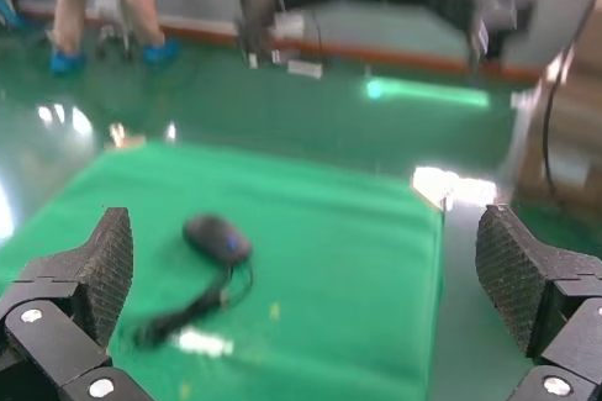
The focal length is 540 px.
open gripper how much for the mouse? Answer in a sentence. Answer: A grasp on the mouse requires a jaw opening of about 5 centimeters.
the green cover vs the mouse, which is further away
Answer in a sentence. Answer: Of the green cover and the mouse, the more remote from the camera is the mouse.
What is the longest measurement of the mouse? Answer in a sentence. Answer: At its longest, the mouse measures roughly 10 centimeters.
